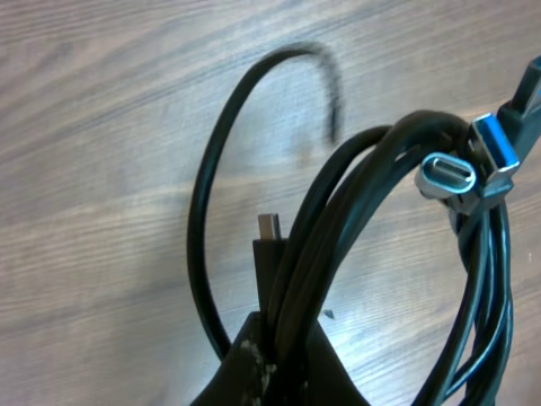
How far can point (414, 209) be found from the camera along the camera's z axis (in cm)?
30.5

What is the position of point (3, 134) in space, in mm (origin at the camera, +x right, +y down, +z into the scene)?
(-197, -51, 280)

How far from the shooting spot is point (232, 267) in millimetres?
301

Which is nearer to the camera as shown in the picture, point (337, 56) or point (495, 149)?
point (495, 149)

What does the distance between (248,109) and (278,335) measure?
232 mm

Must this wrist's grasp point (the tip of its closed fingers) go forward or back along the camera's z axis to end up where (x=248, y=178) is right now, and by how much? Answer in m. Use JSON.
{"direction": "forward", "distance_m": 0.199}

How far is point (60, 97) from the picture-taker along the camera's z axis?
280 millimetres

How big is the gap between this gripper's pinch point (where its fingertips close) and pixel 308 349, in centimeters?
2.2

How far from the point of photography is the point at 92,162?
28.6cm

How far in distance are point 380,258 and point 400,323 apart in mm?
62

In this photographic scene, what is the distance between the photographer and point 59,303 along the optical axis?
0.972ft

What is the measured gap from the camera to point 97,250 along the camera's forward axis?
29.4 centimetres

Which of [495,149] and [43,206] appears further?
[43,206]

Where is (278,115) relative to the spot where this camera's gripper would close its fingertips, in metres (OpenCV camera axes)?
(0.003, -0.103, 0.195)

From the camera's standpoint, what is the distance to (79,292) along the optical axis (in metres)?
0.296

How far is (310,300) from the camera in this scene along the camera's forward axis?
81 millimetres

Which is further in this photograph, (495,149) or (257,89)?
(257,89)

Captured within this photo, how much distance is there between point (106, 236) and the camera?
293 millimetres

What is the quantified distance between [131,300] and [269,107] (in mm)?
189

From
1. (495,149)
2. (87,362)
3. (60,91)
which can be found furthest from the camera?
(87,362)

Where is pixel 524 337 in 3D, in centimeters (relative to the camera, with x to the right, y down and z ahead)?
(23.7, 12.6, 32.5)

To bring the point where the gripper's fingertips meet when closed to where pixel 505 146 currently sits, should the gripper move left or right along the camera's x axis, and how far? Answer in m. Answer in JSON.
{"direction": "right", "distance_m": 0.052}

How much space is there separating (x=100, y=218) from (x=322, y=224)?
25.0 centimetres

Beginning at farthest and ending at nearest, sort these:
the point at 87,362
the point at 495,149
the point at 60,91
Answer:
the point at 87,362
the point at 60,91
the point at 495,149

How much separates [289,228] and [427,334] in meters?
0.159

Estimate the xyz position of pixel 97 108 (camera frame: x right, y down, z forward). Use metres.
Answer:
(-0.130, -0.071, 0.282)

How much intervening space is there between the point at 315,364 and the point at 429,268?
27.9 centimetres
